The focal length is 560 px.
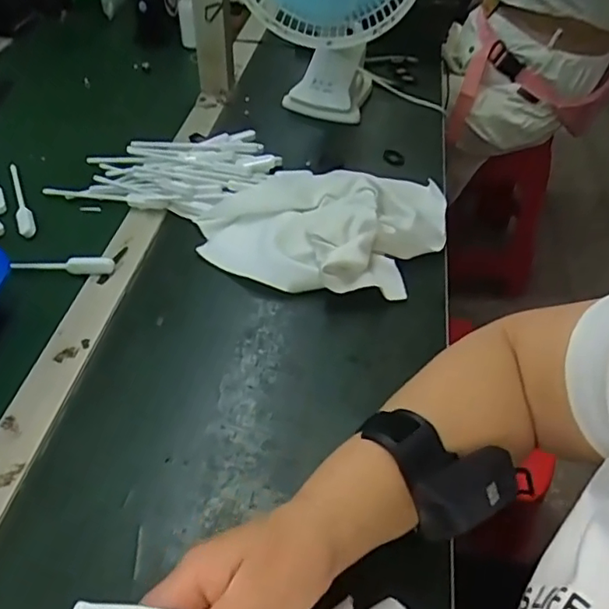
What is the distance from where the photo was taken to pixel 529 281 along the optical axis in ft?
5.295

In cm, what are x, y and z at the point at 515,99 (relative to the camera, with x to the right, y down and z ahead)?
(41.8, -40.6, 111.2)

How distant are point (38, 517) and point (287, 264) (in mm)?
286

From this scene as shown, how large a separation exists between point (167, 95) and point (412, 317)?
0.550 meters

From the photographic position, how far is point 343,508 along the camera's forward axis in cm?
30.5

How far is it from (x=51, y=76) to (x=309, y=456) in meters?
0.741

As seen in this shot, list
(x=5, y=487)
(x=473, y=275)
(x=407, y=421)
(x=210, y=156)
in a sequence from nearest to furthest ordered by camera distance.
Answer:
(x=407, y=421), (x=5, y=487), (x=210, y=156), (x=473, y=275)

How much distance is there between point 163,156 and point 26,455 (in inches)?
14.28

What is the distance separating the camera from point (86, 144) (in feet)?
2.216

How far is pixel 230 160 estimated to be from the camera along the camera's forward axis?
64.7 centimetres

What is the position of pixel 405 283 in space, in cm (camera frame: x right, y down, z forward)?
(9.4, -2.0, 52.6)

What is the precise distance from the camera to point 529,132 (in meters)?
1.158

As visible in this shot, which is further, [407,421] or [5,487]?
[5,487]

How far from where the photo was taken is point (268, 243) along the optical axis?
21.28 inches

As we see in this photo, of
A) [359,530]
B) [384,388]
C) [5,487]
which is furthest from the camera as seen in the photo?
[384,388]

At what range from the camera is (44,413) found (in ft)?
1.425

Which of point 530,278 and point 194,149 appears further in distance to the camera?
point 530,278

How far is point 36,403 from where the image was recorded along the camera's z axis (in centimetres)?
43.9

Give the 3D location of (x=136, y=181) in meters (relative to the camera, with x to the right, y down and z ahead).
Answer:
(-0.185, -0.135, 0.621)

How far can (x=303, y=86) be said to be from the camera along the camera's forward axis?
0.761 metres

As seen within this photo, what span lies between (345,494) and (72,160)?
525mm

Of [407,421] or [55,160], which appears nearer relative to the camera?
[407,421]

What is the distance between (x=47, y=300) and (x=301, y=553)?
34.8cm
